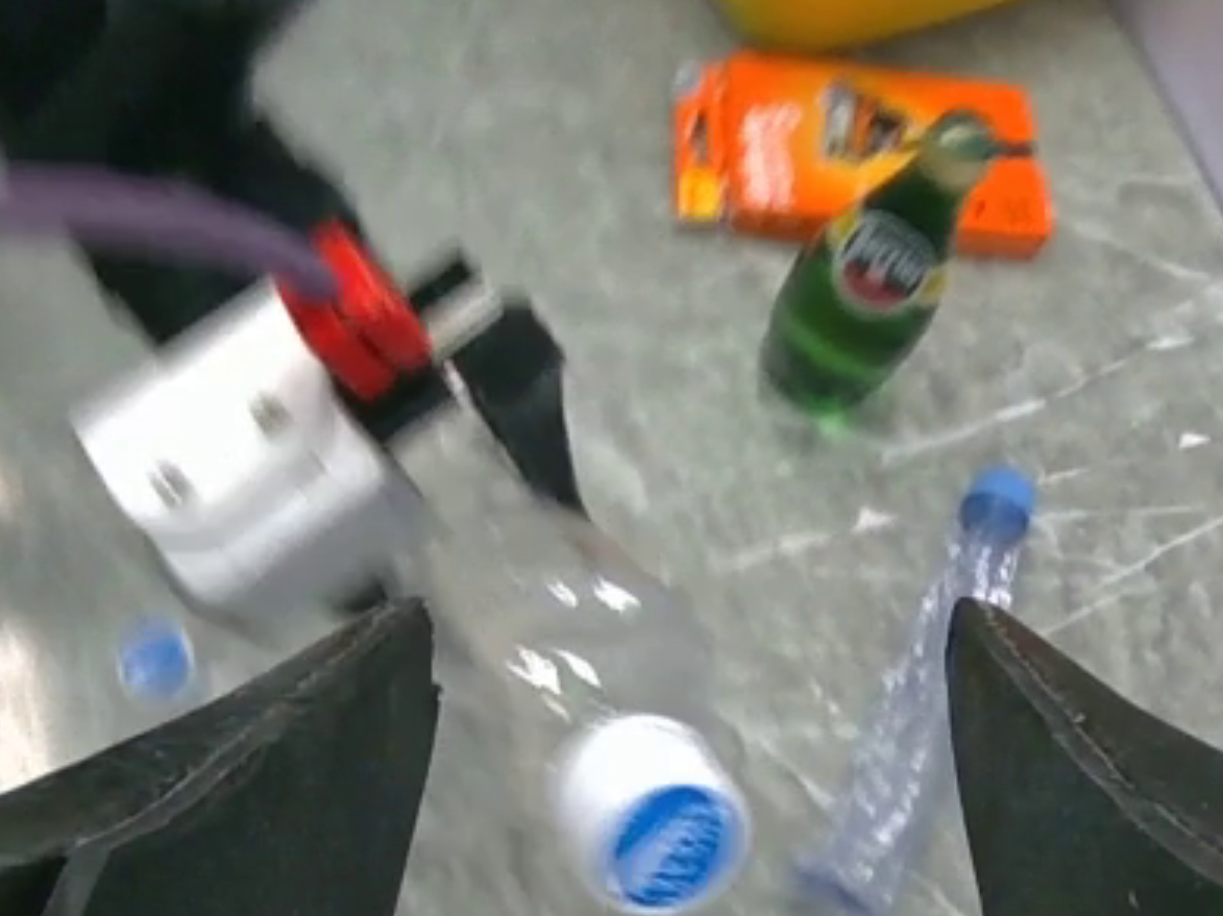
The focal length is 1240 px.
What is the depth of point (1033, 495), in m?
0.594
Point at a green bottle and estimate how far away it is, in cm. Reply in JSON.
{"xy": [864, 289], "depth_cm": 51.9}
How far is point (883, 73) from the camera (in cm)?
68.1
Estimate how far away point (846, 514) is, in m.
0.598
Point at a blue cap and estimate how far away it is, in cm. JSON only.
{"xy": [1002, 501], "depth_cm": 58.6}
